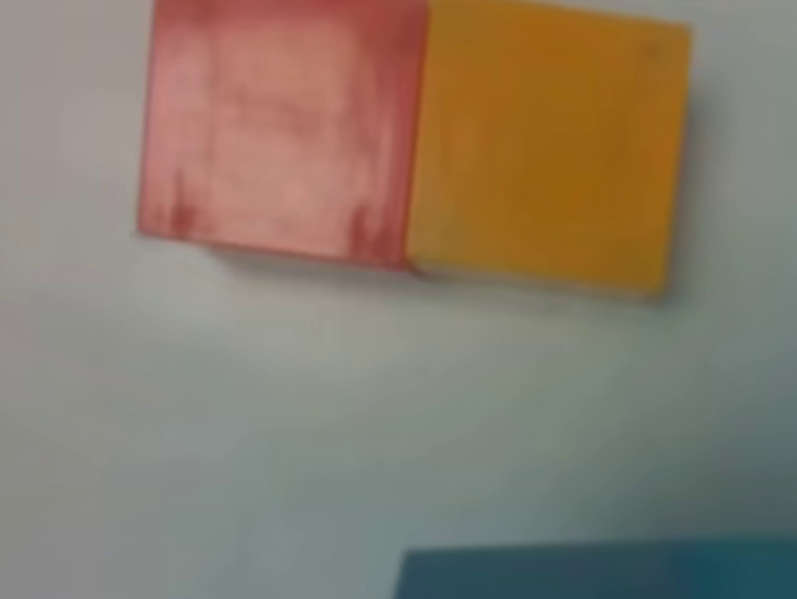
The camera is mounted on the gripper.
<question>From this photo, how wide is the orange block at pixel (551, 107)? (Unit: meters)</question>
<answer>0.041</answer>
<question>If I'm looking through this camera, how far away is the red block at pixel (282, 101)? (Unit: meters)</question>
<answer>0.196</answer>
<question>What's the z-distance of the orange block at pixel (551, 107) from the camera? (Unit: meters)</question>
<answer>0.197</answer>
